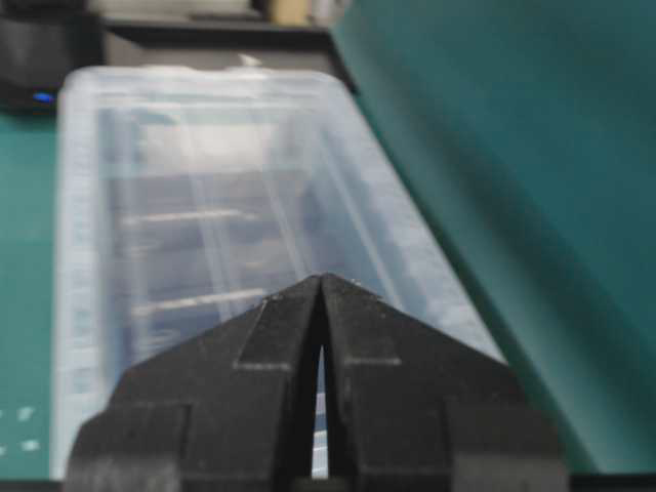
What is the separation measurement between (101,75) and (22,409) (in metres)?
0.240

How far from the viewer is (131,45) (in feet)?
2.798

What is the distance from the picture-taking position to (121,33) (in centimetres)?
86.7

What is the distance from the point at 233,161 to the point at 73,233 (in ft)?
0.707

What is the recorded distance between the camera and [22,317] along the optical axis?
504mm

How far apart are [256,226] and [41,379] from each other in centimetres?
18.5

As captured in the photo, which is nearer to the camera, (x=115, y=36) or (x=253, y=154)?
(x=253, y=154)

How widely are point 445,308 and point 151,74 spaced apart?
11.23 inches

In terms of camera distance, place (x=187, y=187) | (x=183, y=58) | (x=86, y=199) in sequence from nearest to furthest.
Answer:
(x=86, y=199)
(x=187, y=187)
(x=183, y=58)

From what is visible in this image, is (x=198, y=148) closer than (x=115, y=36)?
Yes

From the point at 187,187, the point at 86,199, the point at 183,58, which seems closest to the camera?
the point at 86,199

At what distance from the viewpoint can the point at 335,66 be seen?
2.857 feet

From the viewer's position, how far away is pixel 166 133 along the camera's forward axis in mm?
510

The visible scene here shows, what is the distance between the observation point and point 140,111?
0.493 meters

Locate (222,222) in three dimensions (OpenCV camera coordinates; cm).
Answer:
(-7.5, -2.4, 49.6)

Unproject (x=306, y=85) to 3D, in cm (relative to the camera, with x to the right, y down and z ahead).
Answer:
(-1.3, -13.2, 51.6)

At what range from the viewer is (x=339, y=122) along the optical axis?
0.484 m

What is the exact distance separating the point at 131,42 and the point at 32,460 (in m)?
0.601

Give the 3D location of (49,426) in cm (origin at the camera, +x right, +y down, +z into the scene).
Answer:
(-17.9, 11.2, 43.5)

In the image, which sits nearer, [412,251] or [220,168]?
[412,251]

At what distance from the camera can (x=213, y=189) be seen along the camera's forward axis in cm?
52.4

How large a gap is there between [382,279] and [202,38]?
0.594m

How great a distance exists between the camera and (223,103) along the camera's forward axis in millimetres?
505
